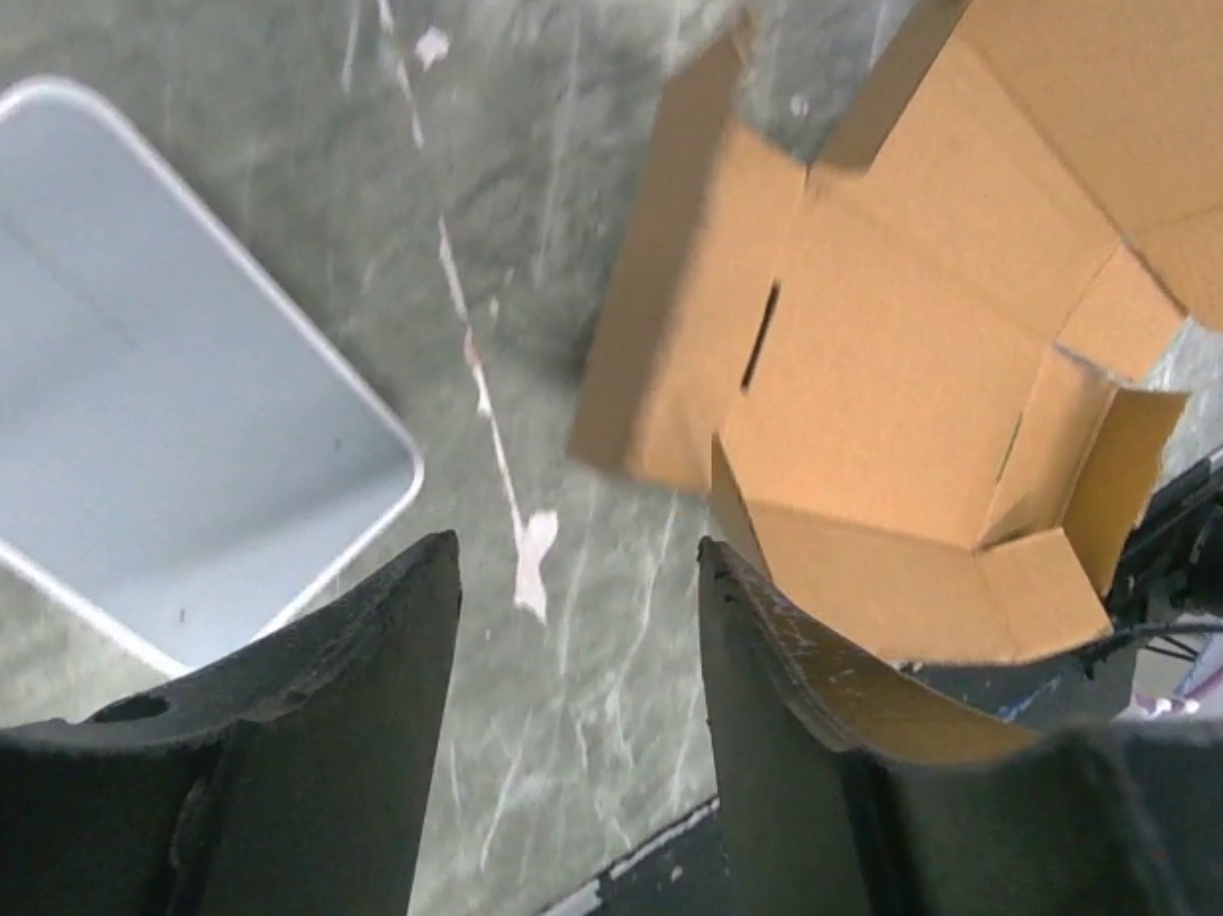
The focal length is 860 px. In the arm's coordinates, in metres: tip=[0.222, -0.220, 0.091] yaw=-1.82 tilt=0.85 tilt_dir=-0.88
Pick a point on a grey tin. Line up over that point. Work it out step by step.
Grey tin: at (72, 429)
Going straight down, the gripper lands at: (410, 458)
Offset right in the picture ≈ -0.072 m
Offset up in the picture ≈ 0.018 m
Picture right, in the arm's axes = (cos(yaw), sin(yaw)) = (cos(-1.82), sin(-1.82)) = (-0.247, -0.969)
Picture up, in the arm's axes = (-sin(yaw), cos(yaw)) = (0.969, -0.247)
Move = offset right × picture right + offset up × picture up = -0.072 × (-0.247, -0.969) + 0.018 × (0.969, -0.247) = (0.035, 0.065) m
Goal = tip + move = (0.222, -0.220) + (0.035, 0.065) = (0.257, -0.155) m
Distance to move = √(0.035² + 0.065²) = 0.074 m
Lined up before the move (within 0.02 m)? 0.074 ≥ 0.02, so no
